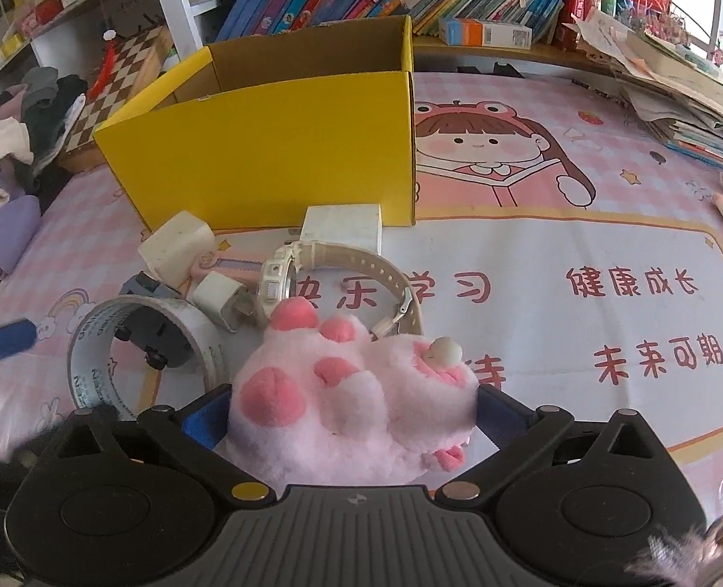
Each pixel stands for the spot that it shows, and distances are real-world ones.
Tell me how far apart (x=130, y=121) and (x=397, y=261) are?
0.21m

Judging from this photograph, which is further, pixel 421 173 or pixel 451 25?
pixel 451 25

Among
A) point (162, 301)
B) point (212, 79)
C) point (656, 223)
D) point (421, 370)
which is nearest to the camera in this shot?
point (421, 370)

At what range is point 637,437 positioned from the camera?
0.203 feet

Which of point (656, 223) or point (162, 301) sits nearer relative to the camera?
point (162, 301)

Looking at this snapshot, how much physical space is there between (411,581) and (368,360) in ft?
0.28

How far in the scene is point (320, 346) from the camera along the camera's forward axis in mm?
119

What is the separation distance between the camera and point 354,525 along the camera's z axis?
0.05 m

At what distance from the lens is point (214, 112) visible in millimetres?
185

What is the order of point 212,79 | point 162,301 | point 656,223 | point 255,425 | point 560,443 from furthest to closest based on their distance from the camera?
point 212,79 → point 656,223 → point 162,301 → point 255,425 → point 560,443

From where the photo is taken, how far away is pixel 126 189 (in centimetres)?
23.9

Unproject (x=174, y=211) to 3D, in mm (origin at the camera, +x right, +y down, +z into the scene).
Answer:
(-150, -67, 257)

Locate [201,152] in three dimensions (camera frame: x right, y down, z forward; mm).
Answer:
(-106, -95, 210)

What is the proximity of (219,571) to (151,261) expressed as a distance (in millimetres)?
238

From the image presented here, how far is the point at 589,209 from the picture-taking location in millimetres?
254

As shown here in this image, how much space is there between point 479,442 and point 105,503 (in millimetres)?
157

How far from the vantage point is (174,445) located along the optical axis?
65 mm

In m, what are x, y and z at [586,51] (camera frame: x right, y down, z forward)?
(0.316, -0.340, 0.340)

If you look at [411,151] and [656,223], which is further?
[656,223]

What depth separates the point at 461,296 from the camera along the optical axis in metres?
0.22

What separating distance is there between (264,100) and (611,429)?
0.22 metres

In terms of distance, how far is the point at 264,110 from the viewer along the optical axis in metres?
0.18

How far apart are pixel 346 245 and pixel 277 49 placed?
27.5 cm
